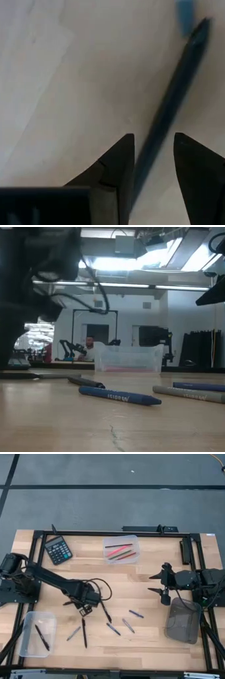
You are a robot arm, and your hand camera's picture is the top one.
How much more forward travel do the fingers need to be level with the grey-blue crayon near (184, 7)? Roughly is fine. Don't use digits.
Answer: two centimetres
How far from the tips of my gripper is the black pen near (175, 86)? Roughly is fine. Don't use digits.
Answer: four centimetres
is it lined up with the grey-blue crayon near (184, 7) within 5 centimetres or not
Answer: no
